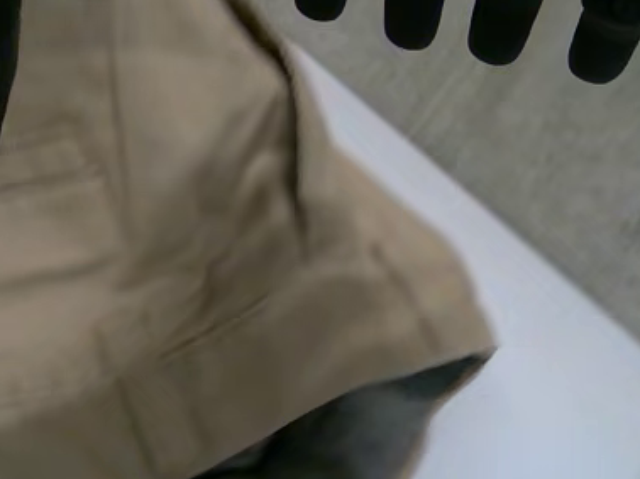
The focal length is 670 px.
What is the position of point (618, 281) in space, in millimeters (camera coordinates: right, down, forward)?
(244, 35, 554)

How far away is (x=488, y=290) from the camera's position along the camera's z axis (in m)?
0.447

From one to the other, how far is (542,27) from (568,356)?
0.924 feet

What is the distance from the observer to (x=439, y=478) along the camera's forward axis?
0.260 m

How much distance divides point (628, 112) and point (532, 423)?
30.9 cm

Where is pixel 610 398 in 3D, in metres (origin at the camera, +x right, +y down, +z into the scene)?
(0.181, 0.100, 0.418)

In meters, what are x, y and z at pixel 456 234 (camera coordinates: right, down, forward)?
(0.099, -0.003, 0.496)

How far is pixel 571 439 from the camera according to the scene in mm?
345

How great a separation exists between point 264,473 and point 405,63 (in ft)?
1.638

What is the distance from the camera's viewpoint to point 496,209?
0.602 metres

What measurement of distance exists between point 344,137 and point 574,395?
25.6 cm

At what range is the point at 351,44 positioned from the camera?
26.12 inches

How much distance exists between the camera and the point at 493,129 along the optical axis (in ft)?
1.959

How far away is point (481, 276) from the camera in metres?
0.459

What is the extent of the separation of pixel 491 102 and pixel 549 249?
0.137m

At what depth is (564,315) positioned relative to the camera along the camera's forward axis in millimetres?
495

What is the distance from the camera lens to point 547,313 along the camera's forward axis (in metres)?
0.476
